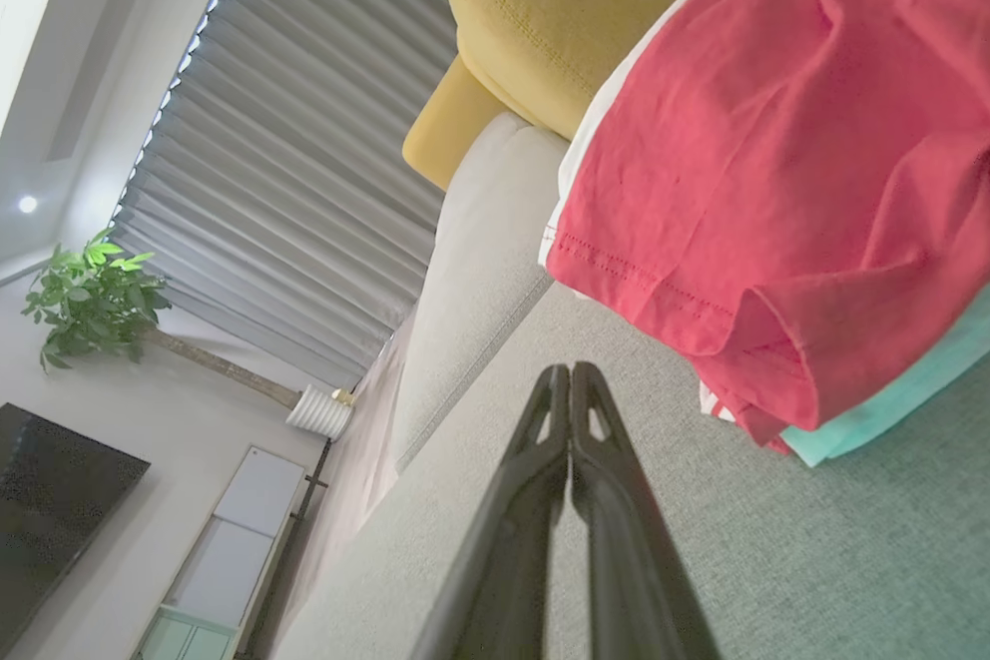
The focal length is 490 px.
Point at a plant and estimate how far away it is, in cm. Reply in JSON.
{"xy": [91, 297], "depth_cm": 278.6}
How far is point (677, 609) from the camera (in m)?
0.055
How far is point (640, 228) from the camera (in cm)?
17.9
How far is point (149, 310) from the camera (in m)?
2.955
